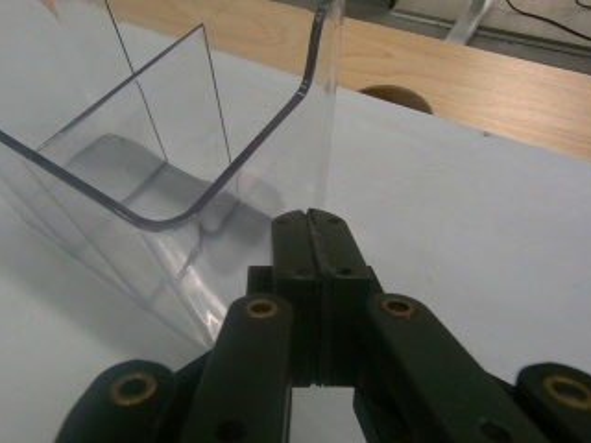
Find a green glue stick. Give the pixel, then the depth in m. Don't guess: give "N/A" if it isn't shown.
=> N/A
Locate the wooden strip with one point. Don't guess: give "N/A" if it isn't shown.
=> [508, 83]
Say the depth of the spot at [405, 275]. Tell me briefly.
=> The spot at [405, 275] sits about 0.155 meters away.
